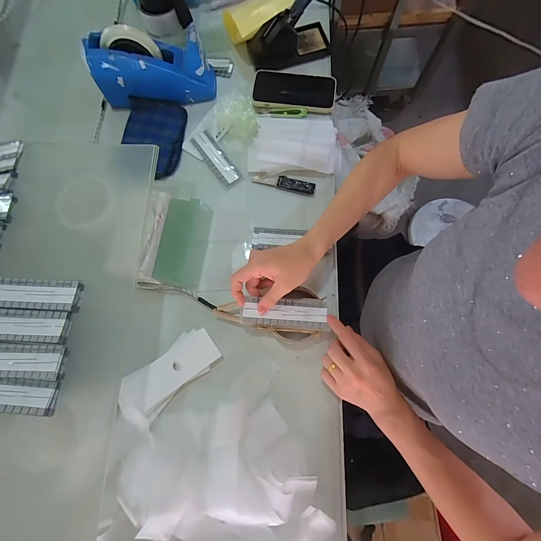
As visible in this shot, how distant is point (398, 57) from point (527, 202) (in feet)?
4.84

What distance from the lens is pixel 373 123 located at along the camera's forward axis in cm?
104.5

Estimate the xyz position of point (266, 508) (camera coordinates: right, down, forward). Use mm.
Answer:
(-5, 304, 352)

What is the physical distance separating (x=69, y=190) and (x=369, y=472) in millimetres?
767

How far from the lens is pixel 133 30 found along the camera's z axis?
459 mm

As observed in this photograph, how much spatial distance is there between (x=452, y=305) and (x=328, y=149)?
0.34m

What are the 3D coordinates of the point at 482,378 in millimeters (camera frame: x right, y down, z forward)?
(177, 90, 229)

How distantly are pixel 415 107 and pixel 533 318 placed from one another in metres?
1.70

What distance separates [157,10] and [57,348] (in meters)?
0.67

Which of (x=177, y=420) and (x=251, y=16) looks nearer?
(x=177, y=420)

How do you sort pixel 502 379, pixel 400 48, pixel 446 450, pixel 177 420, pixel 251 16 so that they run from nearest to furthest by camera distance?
pixel 502 379
pixel 446 450
pixel 177 420
pixel 251 16
pixel 400 48

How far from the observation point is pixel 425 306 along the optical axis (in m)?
0.29

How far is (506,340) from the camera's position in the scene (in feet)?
0.70

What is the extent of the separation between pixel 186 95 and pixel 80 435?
0.60 m

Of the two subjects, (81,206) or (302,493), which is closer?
(302,493)

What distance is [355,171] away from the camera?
0.40 m

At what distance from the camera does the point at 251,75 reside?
1.905 feet

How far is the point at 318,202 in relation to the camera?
501 millimetres

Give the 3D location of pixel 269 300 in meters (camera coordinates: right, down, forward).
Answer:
(-0.001, 0.042, 0.387)

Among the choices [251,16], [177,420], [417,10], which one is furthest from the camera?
[417,10]

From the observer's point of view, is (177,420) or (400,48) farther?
(400,48)

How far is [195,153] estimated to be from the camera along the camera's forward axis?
533 millimetres

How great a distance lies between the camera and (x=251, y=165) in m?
0.51
